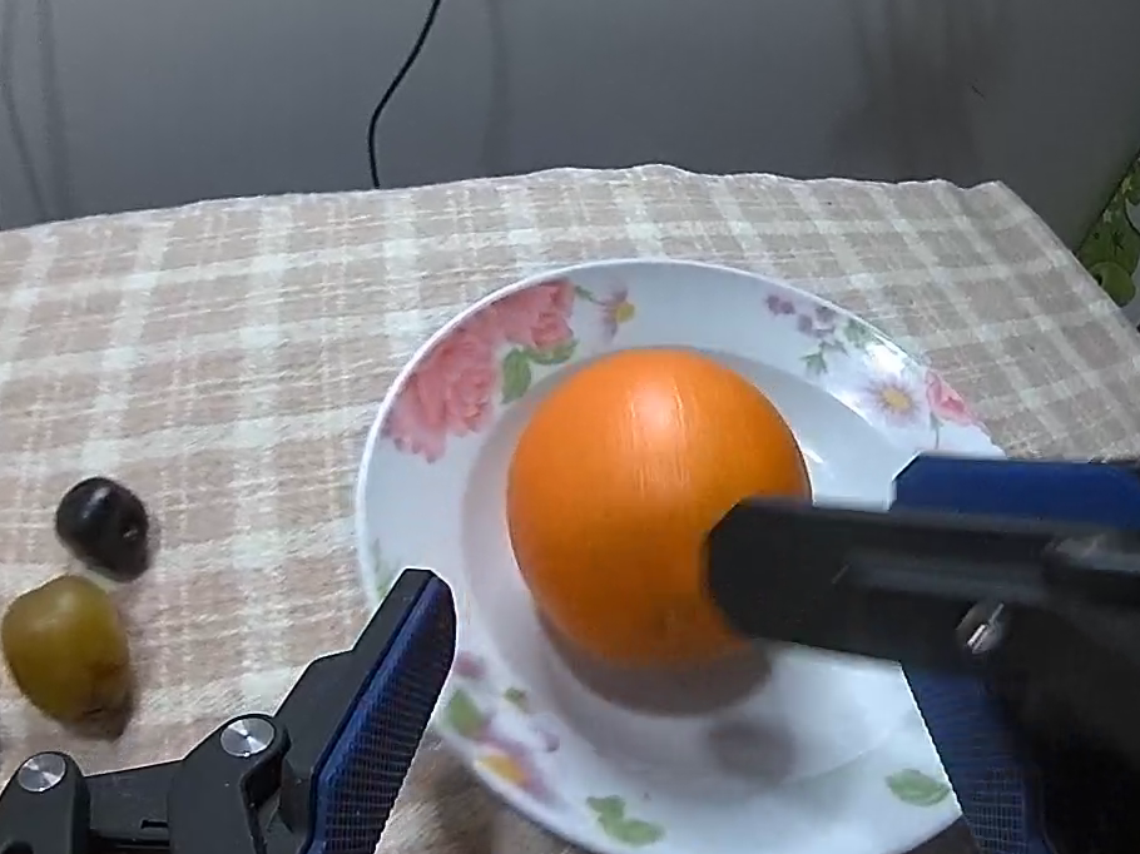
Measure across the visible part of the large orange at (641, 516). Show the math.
True span ≈ 6.3 cm
Opposite edges: (585, 653), (708, 357)
Span in the image = √((708 - 585)² + (653 - 357)²) = 321 px
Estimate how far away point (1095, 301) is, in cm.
36.6
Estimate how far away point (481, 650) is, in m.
0.152
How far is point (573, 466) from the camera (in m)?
0.138
